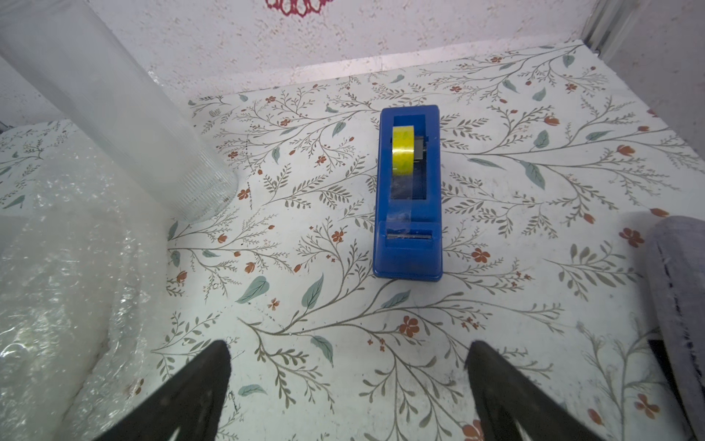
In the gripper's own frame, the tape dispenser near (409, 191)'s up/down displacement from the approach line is 1.4 centimetres up.
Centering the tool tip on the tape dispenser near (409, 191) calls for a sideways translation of 4.8 centimetres right.
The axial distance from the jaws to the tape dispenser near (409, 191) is 13.0 centimetres.
